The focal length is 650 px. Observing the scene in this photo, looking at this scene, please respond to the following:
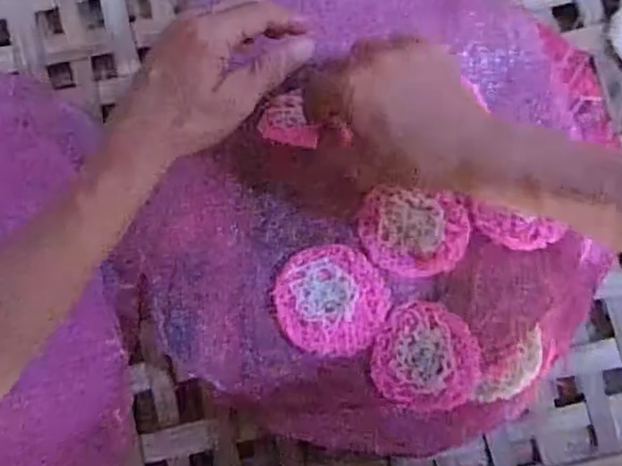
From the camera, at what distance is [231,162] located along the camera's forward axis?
0.478 metres

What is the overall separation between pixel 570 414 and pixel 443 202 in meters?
0.196

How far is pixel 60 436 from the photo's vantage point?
19.09 inches

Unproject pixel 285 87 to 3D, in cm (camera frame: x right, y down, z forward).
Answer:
(-1.9, -10.8, 48.7)

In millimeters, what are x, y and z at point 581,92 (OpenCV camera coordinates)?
(214, -111, 511)

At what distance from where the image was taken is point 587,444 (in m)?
0.503

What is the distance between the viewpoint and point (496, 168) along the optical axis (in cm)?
37.7

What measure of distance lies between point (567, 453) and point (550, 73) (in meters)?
0.296

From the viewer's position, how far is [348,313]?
470 mm

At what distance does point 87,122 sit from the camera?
0.509 meters

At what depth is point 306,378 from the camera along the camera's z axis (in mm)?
471

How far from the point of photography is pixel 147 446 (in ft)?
1.622

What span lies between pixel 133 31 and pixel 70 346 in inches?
9.79

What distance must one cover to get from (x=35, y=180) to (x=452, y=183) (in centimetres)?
31.3

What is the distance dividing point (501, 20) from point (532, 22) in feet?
0.086

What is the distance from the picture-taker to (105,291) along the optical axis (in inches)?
19.46

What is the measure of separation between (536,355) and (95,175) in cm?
33.2

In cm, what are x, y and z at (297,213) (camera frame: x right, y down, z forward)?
(-1.0, -1.4, 48.0)

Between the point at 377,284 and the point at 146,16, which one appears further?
the point at 146,16
